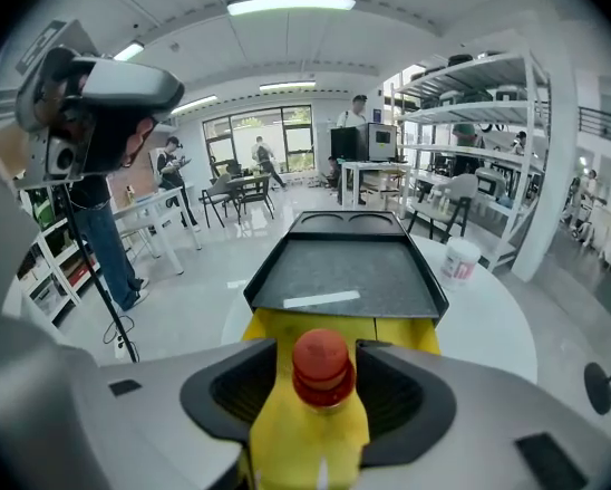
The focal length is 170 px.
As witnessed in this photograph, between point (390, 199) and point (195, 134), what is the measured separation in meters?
5.919

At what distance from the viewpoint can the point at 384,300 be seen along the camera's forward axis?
163 millimetres

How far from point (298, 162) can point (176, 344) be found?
18.640ft

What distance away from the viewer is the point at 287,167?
5.463m

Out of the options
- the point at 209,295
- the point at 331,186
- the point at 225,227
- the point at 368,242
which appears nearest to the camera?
the point at 368,242

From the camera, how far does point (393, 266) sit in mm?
206

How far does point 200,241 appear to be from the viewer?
7.474ft

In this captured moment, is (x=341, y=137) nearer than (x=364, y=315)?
No

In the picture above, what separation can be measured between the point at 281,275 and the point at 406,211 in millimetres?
2814

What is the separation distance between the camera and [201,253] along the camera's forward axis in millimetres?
1953

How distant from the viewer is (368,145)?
5.916 ft

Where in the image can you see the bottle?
(309, 432)

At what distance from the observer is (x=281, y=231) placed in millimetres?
2254

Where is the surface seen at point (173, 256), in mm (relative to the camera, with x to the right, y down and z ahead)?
(-1360, 97, 1498)

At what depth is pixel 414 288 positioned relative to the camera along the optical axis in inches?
6.60

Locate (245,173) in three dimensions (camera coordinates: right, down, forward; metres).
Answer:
(-1.968, -2.359, 5.246)

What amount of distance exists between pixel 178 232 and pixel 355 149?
10.816 ft

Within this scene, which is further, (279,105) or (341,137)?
(279,105)
